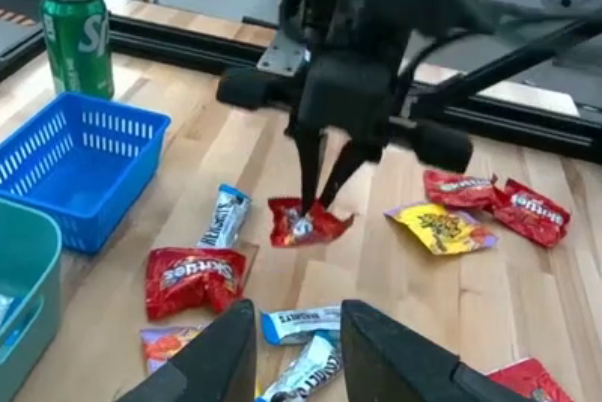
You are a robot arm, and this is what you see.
How far are the tips of the gripper jaws from the red candy near column 196, row 276?
approx. 26.5 cm
